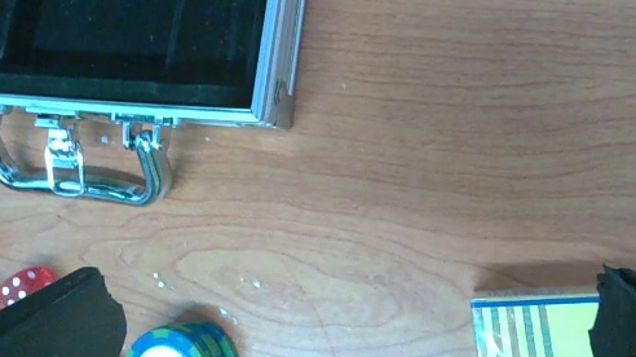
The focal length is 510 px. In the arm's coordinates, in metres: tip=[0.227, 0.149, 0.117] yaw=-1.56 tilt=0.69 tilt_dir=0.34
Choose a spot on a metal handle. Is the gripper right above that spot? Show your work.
Metal handle: pixel (65, 177)
Going straight down, the gripper lands at: (427, 255)
Error right in the image ≈ -0.167 m
Error up in the image ≈ 0.031 m
Image right, in the arm's axes = (cos(yaw), sin(yaw)) = (cos(-1.56), sin(-1.56)) = (0.011, -1.000)
Image up, in the arm's axes = (-sin(yaw), cos(yaw)) = (1.000, 0.011)
Move = error right * image right + error up * image up = -0.167 * (0.011, -1.000) + 0.031 * (1.000, 0.011) = (0.029, 0.167) m
Goal = tip + move = (0.227, 0.149) + (0.029, 0.167) = (0.256, 0.316) m
Distance to move = sqrt(0.029^2 + 0.167^2) = 0.169 m
Lined up (within 0.02 m)? 0.169 >= 0.02, so no
